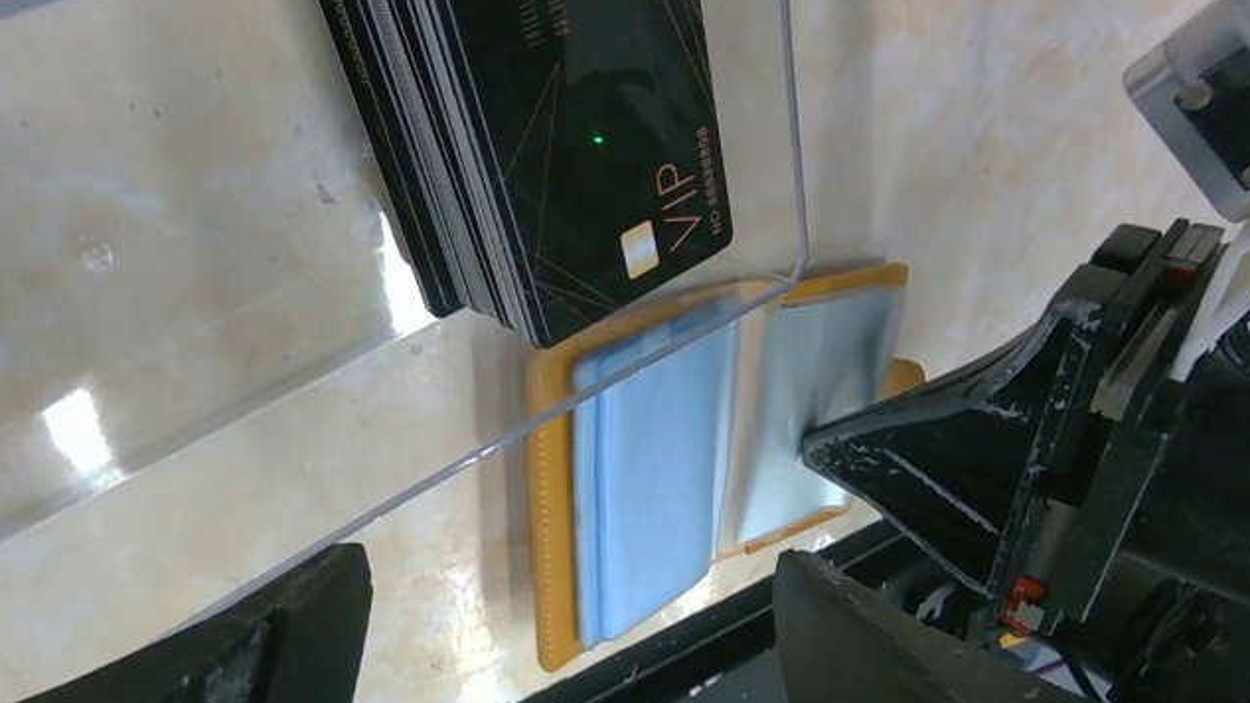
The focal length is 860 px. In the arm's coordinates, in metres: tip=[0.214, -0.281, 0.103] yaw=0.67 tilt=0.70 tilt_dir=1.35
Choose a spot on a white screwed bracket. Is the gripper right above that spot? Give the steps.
White screwed bracket: pixel (1245, 107)
Spot straight below the gripper: (372, 408)
Offset right in the image ≈ 0.137 m
Offset up in the image ≈ 0.074 m
Image right, in the arm's axes = (cos(yaw), sin(yaw)) = (cos(0.67), sin(0.67)) = (0.784, 0.621)
Image up, in the arm's axes = (-sin(yaw), cos(yaw)) = (-0.621, 0.784)
Move = offset right * image right + offset up * image up = 0.137 * (0.784, 0.621) + 0.074 * (-0.621, 0.784) = (0.061, 0.143) m
New position = tip + move = (0.214, -0.281) + (0.061, 0.143) = (0.275, -0.138) m
Distance to move = sqrt(0.061^2 + 0.143^2) = 0.155 m
Lined up (within 0.02 m)? 0.155 >= 0.02, so no
